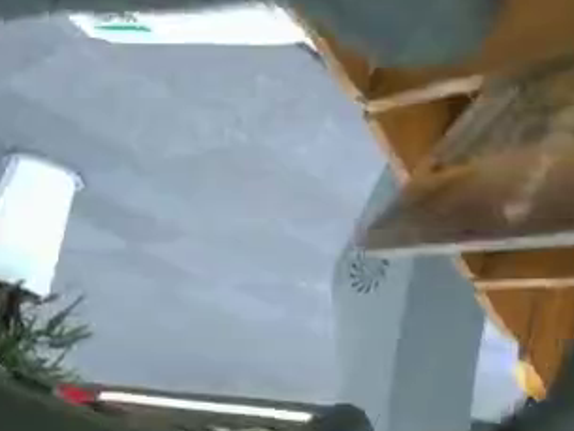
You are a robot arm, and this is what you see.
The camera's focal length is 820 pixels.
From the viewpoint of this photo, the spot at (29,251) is 279.4cm away.
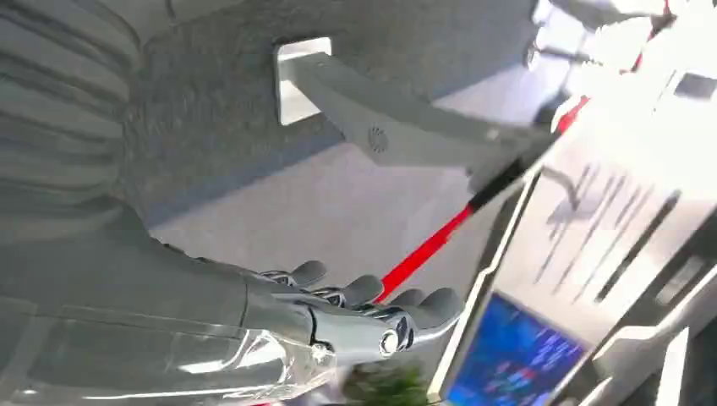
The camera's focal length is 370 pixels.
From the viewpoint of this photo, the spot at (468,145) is 107.5cm away.
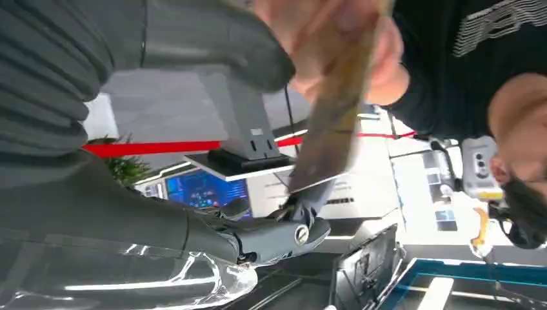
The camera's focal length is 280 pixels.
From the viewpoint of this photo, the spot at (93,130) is 241.8cm away.
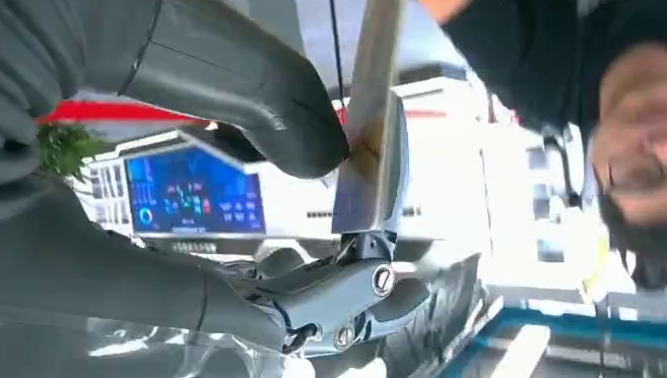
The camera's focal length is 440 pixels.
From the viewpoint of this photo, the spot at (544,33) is 68.6cm away.
